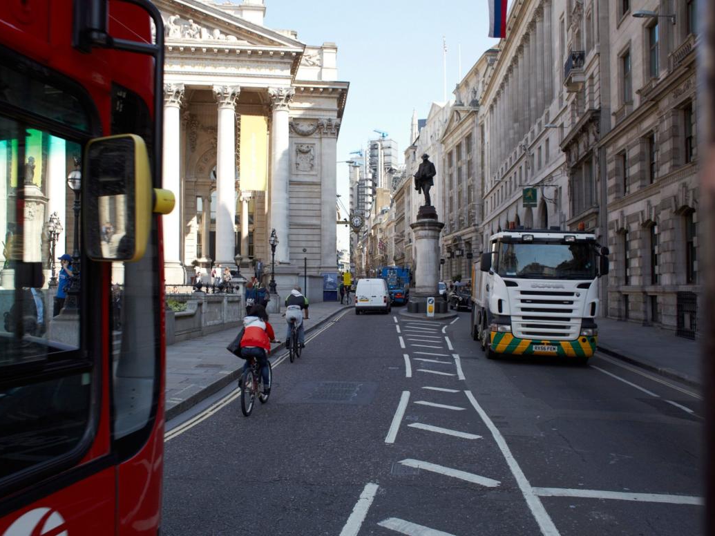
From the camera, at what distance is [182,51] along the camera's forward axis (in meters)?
42.3

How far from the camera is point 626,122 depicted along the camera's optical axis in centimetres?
2797

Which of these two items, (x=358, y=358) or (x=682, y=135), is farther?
(x=682, y=135)

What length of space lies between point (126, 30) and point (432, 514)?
4230mm

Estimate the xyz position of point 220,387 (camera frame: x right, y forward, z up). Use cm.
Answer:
(-258, 1225, -225)

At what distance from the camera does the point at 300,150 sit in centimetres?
5283

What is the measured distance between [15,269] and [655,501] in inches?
220

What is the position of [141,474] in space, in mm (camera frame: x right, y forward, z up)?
(-931, 2785, -891)

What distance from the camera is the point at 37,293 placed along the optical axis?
7.80ft

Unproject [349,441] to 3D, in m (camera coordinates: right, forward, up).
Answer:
(-0.09, 7.77, -2.06)

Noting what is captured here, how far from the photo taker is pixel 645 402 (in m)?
11.0

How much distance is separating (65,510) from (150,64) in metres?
1.93

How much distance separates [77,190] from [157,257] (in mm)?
578

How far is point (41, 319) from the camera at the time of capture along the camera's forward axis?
2364 millimetres

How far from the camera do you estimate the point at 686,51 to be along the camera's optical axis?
22184 mm

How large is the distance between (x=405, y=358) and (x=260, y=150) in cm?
2733

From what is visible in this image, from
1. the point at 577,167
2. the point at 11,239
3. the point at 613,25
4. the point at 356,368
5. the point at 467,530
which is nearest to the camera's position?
the point at 11,239

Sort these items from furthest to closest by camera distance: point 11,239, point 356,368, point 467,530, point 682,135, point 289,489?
point 682,135 > point 356,368 > point 289,489 > point 467,530 > point 11,239

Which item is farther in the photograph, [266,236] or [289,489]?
[266,236]

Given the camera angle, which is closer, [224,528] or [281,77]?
[224,528]

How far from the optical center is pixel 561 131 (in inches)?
1676

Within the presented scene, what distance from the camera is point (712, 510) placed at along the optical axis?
0.87m

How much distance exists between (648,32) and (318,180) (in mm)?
29992
